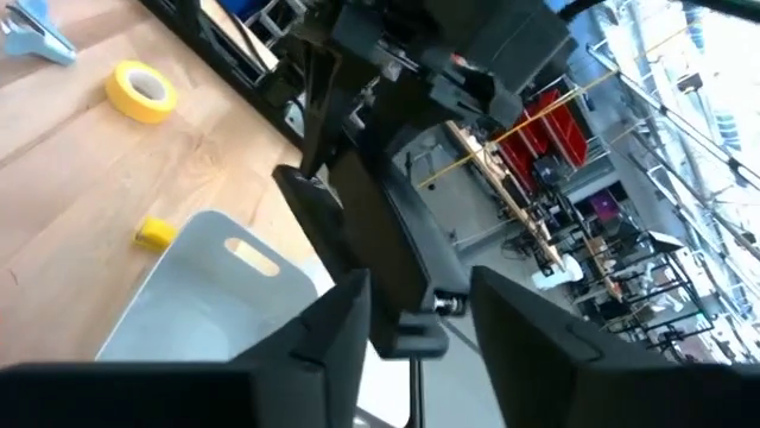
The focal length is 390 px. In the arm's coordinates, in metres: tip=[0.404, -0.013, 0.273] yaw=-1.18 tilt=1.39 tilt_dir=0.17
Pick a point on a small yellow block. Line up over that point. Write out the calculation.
Small yellow block: at (157, 233)
Going straight down, the gripper lands: below the picture
Error right in the picture ≈ -0.033 m
Error up in the picture ≈ 0.181 m
Picture right, in the arm's axes = (cos(yaw), sin(yaw)) = (cos(-1.18), sin(-1.18)) = (0.381, -0.925)
Picture up, in the arm's axes = (-sin(yaw), cos(yaw)) = (0.925, 0.381)
Move = error right · picture right + error up · picture up = -0.033 · (0.381, -0.925) + 0.181 · (0.925, 0.381) = (0.155, 0.099) m
Goal = tip + move = (0.404, -0.013) + (0.155, 0.099) = (0.559, 0.086) m
Length of the move = √(0.155² + 0.099²) = 0.184 m
Lined up before moving (within 0.02 m)? 0.184 ≥ 0.02, so no
